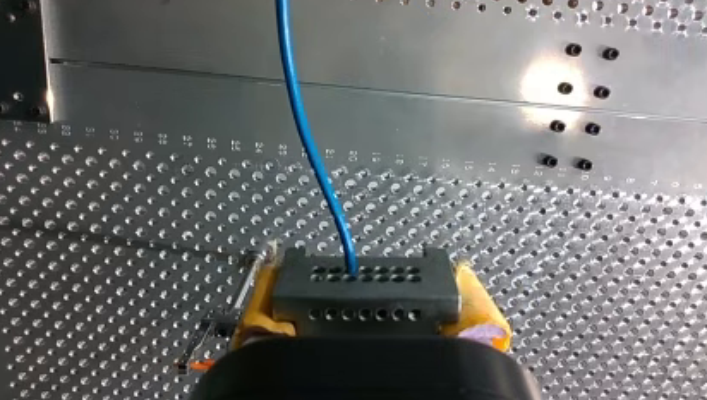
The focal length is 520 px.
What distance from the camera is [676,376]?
0.504m

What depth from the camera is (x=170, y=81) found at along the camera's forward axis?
0.423 m

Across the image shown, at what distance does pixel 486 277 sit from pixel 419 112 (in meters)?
0.164

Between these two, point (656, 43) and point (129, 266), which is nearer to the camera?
point (656, 43)

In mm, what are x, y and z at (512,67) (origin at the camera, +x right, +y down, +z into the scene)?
(128, -106, 419)

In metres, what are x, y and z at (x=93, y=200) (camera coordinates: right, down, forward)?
(-0.225, 0.000, 0.451)

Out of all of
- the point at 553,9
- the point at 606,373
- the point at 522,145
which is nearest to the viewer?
the point at 553,9

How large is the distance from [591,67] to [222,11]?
0.296 meters

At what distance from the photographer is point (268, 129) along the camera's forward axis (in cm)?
43.3

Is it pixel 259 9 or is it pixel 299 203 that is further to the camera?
pixel 299 203

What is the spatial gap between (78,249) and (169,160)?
0.396 ft

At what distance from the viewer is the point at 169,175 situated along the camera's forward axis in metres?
0.445

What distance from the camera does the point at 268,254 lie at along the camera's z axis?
1.527ft

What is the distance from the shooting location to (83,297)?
18.81 inches

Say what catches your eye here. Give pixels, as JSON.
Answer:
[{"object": "grey perforated connector block", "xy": [369, 304]}]

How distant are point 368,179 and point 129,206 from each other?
0.209 m

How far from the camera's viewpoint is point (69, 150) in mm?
438

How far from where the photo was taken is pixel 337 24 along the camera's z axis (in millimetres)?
410
